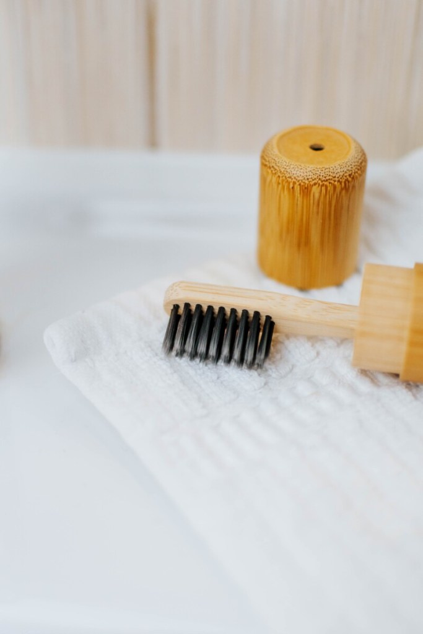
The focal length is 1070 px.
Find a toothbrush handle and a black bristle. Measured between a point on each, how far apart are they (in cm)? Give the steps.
Toothbrush handle: at (272, 306), depth ≈ 23.7 cm
Black bristle: at (252, 340), depth ≈ 23.4 cm
Offset in the image plane ≈ 0.9 cm
Depth offset = 23.7 - 23.4 = 0.3 cm
Distance = √(offset in the image plane² + depth offset²) = √(0.9² + 0.3²) = 0.9 cm
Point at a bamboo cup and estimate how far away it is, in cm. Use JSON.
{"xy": [310, 207], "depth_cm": 24.2}
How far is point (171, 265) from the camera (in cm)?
28.0
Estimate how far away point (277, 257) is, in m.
0.257
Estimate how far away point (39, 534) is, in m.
0.213
